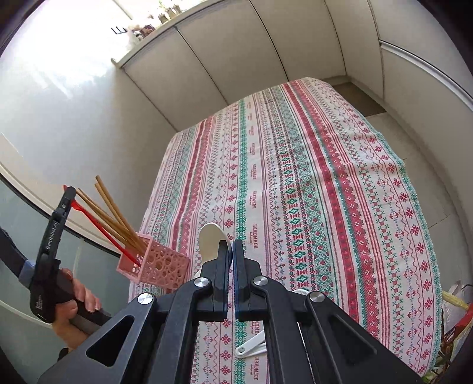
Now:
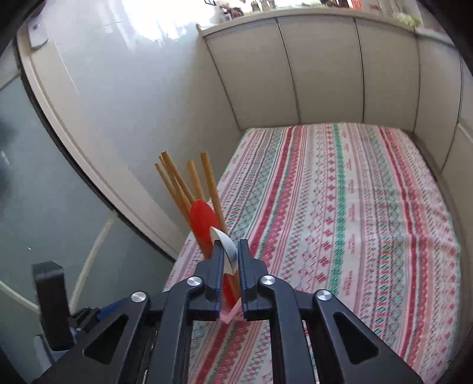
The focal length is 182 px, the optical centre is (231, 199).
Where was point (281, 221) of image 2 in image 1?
[194, 202]
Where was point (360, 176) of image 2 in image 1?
[262, 136]
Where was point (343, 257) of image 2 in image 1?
[245, 214]
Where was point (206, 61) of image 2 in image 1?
[129, 89]
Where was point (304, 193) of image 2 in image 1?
[211, 172]
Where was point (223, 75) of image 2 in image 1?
[149, 94]
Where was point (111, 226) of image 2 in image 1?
[81, 249]
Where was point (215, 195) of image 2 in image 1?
[109, 199]
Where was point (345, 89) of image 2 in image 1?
[260, 62]
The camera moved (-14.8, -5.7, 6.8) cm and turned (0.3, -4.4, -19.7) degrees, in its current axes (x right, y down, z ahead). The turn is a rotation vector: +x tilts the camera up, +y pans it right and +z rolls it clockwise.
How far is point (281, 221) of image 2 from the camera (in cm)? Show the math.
Same point in image 1: (194, 202)
Lens distortion: small
Without the rotation = (194, 202) rotated by (-0.3, 4.4, 19.7) degrees = (209, 193)
Disparity in x = 209 - 281 = -72 px
Pixels from centre = 209 - 231 = -22 px
Depth = (focal length · move right - pixels from centre · move ahead) / disparity = (182 · (-14.8) - (-22) · 6.8) / (-72) = (-2693.6 - (-149.6)) / (-72) = -2544 / (-72) = 35.3 cm
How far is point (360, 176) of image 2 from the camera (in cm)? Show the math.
Same point in image 1: (262, 136)
Lens distortion: too large to triangulate
Depth ≈ 34.2 cm
